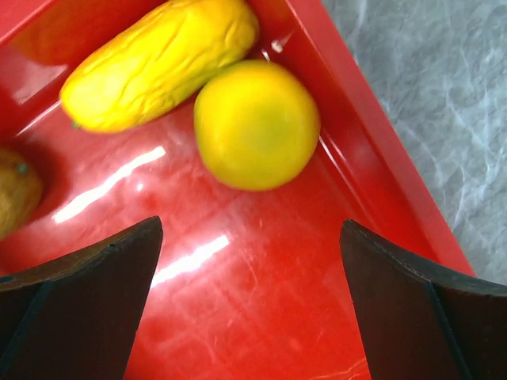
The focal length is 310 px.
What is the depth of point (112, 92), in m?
0.167
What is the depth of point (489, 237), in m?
0.257
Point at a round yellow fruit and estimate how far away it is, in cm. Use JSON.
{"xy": [256, 124], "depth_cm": 16.2}
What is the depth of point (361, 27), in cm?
21.1
